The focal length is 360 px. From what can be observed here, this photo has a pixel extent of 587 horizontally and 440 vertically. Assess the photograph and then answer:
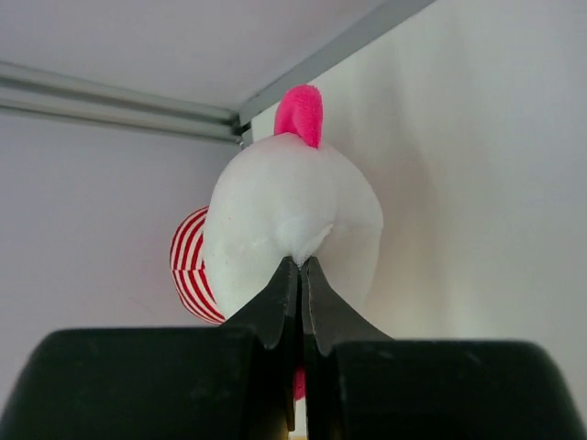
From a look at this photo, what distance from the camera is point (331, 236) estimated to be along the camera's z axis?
0.477ft

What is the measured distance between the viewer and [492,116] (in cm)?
19.0

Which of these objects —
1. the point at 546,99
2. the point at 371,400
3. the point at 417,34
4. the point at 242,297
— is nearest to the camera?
the point at 371,400

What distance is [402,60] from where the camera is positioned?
0.230 meters

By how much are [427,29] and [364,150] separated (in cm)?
8.3

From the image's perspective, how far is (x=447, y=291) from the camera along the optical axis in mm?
209

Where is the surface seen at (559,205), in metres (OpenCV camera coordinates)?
(0.124, -0.007, 0.168)

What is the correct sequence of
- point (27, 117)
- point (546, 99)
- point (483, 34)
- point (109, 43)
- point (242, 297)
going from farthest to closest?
point (27, 117), point (109, 43), point (483, 34), point (546, 99), point (242, 297)

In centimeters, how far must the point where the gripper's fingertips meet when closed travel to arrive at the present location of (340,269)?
1.7

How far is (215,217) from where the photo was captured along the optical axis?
0.516 ft

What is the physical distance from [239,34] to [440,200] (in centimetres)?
18.6

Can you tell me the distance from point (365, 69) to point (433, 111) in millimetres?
65

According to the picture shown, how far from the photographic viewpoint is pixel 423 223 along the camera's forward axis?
22.0 cm

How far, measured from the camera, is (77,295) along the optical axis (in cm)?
29.5

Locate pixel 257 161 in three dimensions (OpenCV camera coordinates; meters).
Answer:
(-0.018, -0.026, 0.160)

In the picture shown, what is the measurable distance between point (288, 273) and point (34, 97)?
0.292 meters

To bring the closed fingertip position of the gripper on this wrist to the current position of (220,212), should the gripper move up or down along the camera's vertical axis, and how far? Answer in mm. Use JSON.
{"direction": "up", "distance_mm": 23}

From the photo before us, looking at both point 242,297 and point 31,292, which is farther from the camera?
point 31,292

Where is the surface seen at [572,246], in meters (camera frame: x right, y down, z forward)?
(0.128, 0.012, 0.165)

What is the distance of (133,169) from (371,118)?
0.753 ft

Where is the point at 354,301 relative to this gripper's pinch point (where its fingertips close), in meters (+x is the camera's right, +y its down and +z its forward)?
(0.024, 0.016, 0.008)

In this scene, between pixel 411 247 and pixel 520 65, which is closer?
pixel 520 65

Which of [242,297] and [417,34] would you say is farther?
[417,34]

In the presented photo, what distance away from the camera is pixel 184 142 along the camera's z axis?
38.2 cm

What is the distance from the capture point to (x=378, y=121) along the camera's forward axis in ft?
0.802

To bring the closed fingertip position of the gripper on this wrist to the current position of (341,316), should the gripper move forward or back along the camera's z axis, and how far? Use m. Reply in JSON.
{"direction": "back", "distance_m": 0.065}
